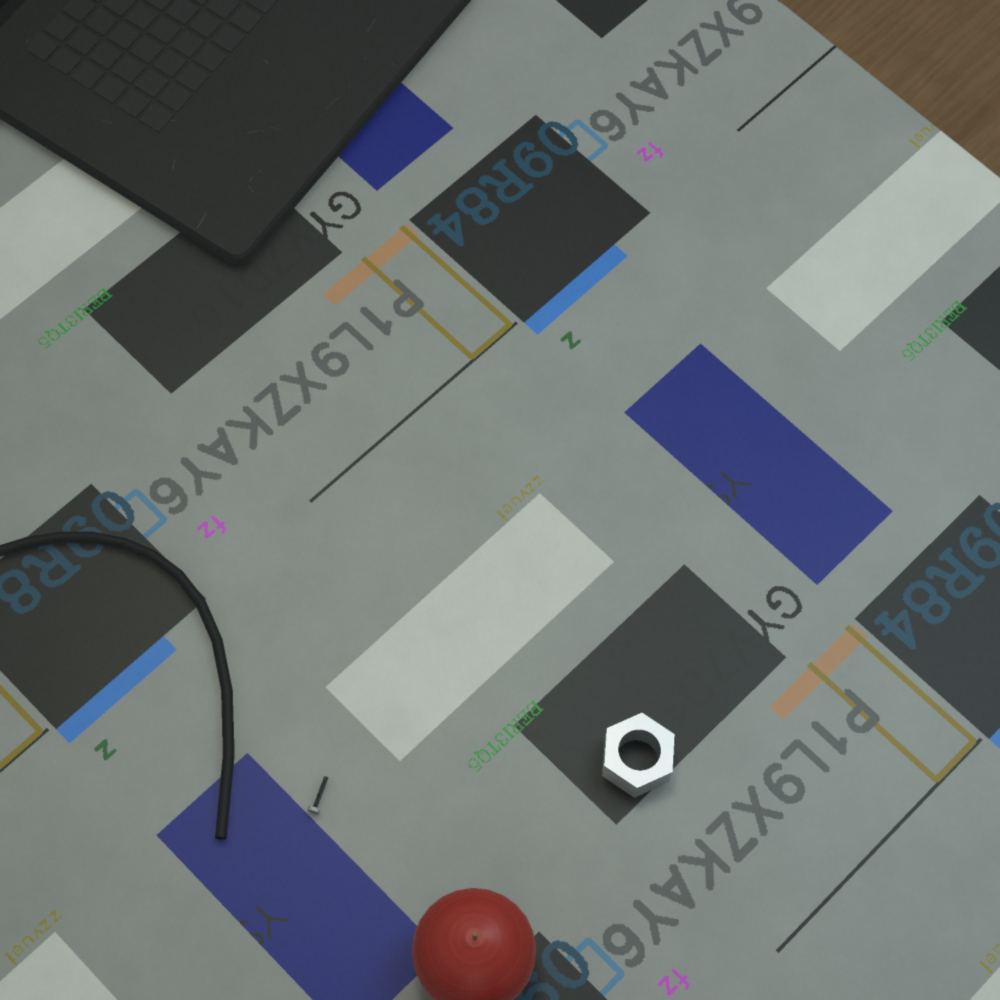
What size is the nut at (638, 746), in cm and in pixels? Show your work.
Physical size ≈ 4.7 cm
Opposite edges: (635, 796), (641, 713)
Size in the image = √((641 - 635)² + (796 - 713)²) = 83 px
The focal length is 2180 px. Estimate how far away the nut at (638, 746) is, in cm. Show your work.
Depth = focal length × physical size / size in the image = 2180 × 4.7 / 83 = 123.4 cm
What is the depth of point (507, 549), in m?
1.307
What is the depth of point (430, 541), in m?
1.307
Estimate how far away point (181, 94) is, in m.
1.417
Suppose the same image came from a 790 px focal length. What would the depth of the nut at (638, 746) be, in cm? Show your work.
Depth = focal length × physical size / size in the image = 790 × 4.7 / 83 = 44.7 cm
